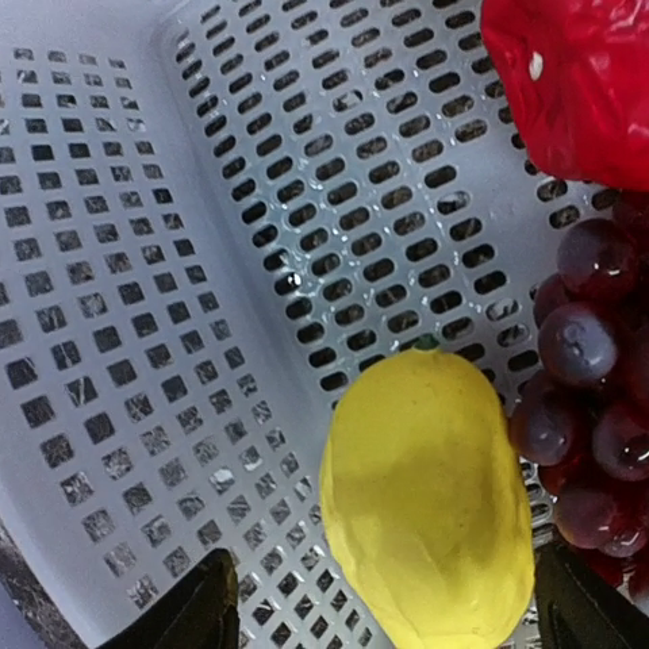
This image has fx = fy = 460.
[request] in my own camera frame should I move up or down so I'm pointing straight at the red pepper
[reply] up
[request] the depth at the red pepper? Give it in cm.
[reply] 7.2
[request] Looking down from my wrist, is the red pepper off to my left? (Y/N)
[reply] N
